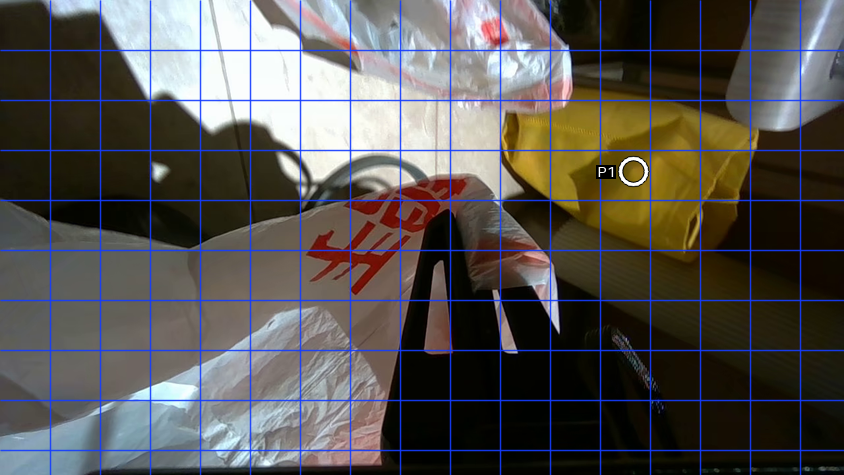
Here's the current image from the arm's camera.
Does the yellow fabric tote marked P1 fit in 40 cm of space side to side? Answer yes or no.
yes
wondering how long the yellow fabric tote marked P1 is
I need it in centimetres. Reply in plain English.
I'd put the yellow fabric tote marked P1 at 36.7 cm.
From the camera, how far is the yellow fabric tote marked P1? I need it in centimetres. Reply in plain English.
Depth: 63.8 cm.
